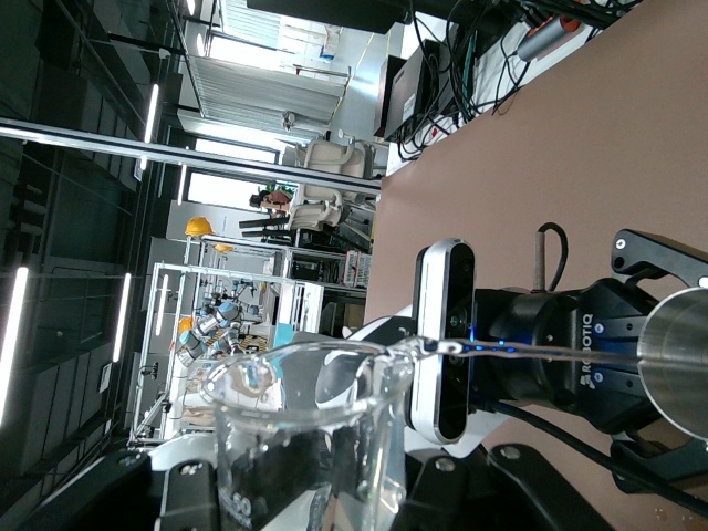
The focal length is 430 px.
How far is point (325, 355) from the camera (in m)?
0.141
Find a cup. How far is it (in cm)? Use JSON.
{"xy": [311, 420], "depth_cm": 9.3}
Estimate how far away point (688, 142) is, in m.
0.383
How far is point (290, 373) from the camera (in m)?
0.133
